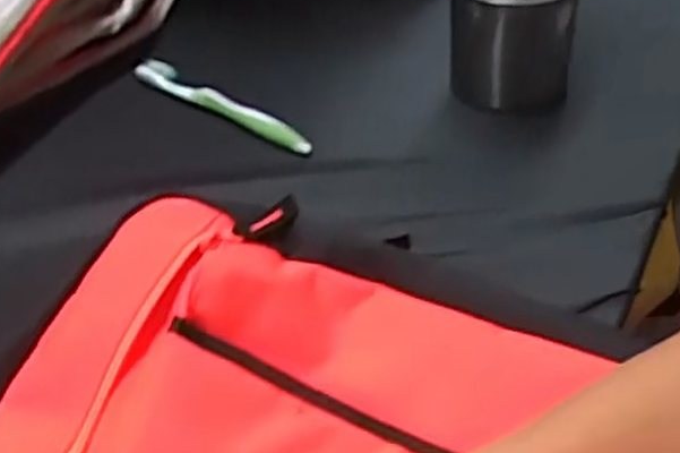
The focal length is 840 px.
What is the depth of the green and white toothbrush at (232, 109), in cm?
65.7
